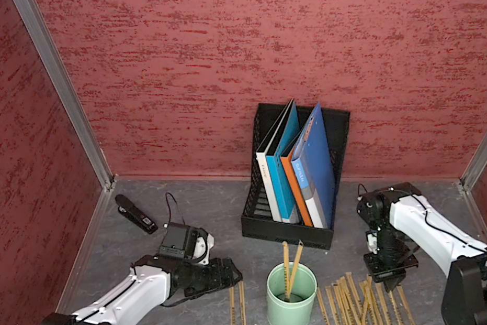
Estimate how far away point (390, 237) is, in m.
0.755
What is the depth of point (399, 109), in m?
1.056
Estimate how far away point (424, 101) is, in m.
1.039
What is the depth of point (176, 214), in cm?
113.9
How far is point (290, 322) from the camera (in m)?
0.893
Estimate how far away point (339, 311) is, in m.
0.945
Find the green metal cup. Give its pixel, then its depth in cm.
(293, 316), 86.7 cm
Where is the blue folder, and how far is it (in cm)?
(312, 149), 90.7 cm
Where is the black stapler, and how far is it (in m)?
(125, 206), 1.110 m
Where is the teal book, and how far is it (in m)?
(279, 183), 0.911 m
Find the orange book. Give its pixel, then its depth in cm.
(286, 159), 86.9 cm
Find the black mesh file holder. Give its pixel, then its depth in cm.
(257, 220), 102.4 cm
